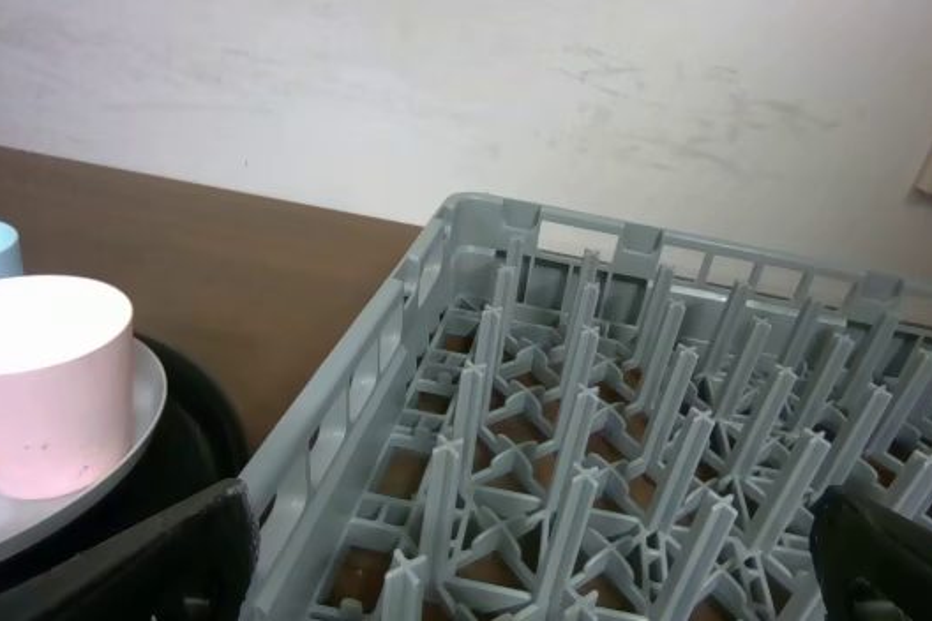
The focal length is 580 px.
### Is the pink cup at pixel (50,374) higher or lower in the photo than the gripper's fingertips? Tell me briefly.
In the photo, the pink cup at pixel (50,374) appears higher than the gripper's fingertips.

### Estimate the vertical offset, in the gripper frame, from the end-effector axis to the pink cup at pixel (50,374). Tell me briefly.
Shift 50 millimetres down.

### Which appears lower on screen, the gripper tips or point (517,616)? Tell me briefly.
Point (517,616) is lower in the photo.

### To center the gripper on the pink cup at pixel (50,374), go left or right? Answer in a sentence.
Relative to the end effector, the pink cup at pixel (50,374) falls on the left.

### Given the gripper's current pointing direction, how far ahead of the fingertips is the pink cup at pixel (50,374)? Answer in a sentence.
The forward offset of the pink cup at pixel (50,374) from the gripper's fingertips along the gripper's axis is 120 millimetres.

